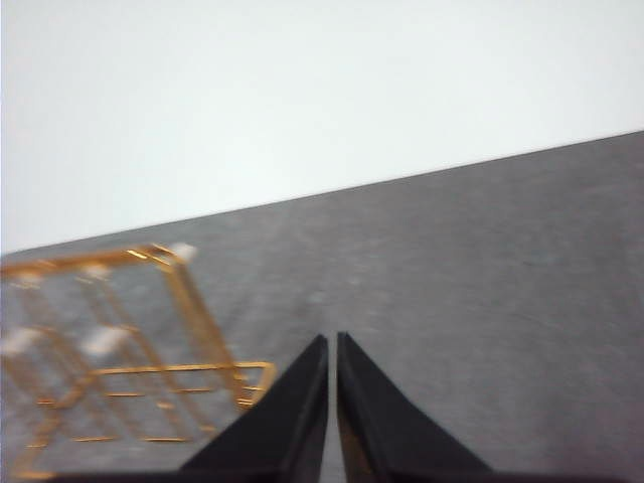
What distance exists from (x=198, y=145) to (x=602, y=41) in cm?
63.2

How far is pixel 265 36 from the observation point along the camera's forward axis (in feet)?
2.250

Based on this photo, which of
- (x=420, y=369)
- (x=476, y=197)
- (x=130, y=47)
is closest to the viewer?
(x=420, y=369)

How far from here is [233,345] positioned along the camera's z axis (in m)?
0.492

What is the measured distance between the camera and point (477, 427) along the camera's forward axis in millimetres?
330

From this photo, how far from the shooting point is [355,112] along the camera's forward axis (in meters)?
0.719

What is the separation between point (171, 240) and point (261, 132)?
0.805ft

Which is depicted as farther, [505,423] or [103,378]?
[103,378]

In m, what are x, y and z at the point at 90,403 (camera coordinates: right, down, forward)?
(-0.251, 0.170, 0.476)

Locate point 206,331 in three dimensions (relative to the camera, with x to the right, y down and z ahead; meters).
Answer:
(-0.096, 0.071, 0.353)

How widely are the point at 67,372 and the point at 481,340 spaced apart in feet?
1.528

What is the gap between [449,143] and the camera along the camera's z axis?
0.718m

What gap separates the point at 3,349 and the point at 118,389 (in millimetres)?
179

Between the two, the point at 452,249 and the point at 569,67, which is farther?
the point at 569,67

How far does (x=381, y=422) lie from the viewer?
7.9cm

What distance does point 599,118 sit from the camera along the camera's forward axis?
66.5 centimetres

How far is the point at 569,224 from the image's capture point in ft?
1.673
